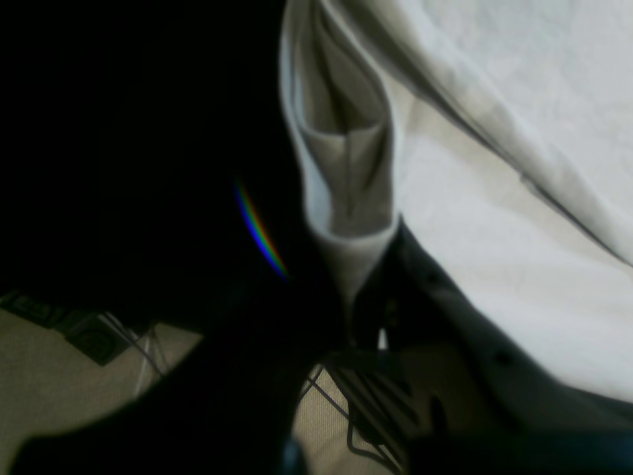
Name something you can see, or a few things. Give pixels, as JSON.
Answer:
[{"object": "T-shirt", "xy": [558, 165]}]

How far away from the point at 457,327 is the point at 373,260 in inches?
1.35

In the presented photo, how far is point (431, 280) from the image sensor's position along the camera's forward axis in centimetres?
8.2

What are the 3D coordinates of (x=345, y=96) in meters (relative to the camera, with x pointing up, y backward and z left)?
(0.048, -0.123, -0.010)

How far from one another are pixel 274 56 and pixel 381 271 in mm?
79

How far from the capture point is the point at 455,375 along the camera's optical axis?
0.07 meters

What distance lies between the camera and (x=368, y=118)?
0.12 meters

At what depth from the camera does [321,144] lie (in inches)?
4.66

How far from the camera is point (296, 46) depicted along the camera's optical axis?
0.394 feet

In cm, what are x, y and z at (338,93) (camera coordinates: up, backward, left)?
(4.9, -12.3, -0.8)

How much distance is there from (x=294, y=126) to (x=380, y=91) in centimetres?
3.2

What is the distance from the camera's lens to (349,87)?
122 mm

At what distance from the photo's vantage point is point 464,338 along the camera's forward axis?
0.216 feet

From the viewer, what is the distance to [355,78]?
0.396 feet
